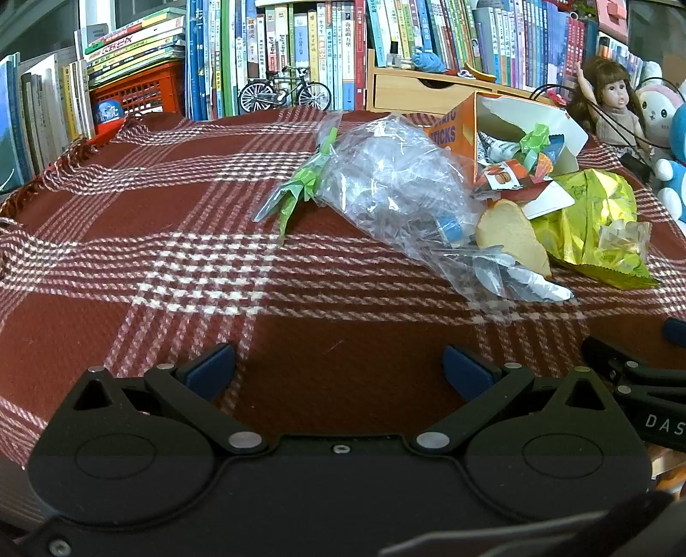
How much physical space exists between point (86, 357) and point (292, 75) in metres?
0.59

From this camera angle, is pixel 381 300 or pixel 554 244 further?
pixel 554 244

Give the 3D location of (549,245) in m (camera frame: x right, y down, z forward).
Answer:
(0.158, -0.019, 0.206)

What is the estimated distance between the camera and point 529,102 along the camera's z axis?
191 millimetres

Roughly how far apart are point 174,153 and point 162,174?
0.07 meters

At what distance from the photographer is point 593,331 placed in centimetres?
15.6

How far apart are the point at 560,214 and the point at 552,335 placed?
0.355 ft

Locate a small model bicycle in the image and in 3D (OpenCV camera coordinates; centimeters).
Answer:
(285, 92), at (-10.6, -34.1, 54.3)

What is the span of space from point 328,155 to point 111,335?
18.8 centimetres

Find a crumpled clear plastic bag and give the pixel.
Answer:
(395, 184)

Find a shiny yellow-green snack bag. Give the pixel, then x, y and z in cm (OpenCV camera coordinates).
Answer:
(596, 227), at (20.8, -3.4, 19.8)

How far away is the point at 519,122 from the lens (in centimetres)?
20.4

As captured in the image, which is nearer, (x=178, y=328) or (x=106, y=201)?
(x=178, y=328)

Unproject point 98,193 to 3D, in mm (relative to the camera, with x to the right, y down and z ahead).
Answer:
(-283, -89, 287)

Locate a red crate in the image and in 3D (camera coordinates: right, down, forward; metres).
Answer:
[137,92], at (-0.408, -0.356, 0.473)

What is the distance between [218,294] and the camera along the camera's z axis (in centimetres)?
17.9

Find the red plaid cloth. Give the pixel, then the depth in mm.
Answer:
(172,266), 196 mm

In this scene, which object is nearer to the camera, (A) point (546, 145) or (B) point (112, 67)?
(A) point (546, 145)

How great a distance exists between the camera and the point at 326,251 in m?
0.21

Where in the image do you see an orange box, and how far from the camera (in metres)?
[515,129], 0.210 metres

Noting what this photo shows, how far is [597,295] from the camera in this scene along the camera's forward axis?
178mm

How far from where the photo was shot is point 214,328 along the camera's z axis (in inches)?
6.31

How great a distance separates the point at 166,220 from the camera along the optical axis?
0.782 ft
